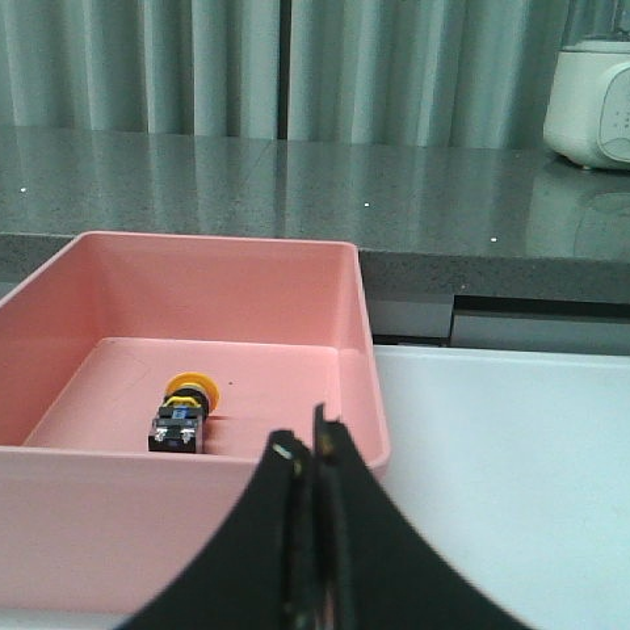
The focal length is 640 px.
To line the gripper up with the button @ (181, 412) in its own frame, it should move 3.2 inches to the left and 5.7 inches down.
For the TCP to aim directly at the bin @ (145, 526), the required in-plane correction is 2.9 inches to the left and 5.1 inches down.
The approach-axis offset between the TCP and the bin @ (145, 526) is 5.6 inches.
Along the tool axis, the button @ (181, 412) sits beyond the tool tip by 10.6 inches.
